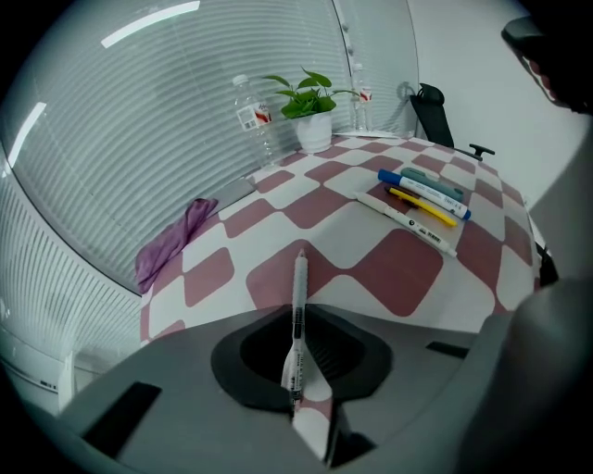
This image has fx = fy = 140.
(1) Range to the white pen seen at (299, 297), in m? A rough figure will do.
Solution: About 0.12 metres.
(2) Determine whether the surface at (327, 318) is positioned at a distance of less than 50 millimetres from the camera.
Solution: no
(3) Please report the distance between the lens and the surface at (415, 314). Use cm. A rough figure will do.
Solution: 8 centimetres from the camera.
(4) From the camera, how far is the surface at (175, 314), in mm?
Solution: It's about 135 millimetres away.
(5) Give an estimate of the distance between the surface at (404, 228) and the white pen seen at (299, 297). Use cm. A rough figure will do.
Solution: Best guess: 14 centimetres.
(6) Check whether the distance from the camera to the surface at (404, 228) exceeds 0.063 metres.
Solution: yes
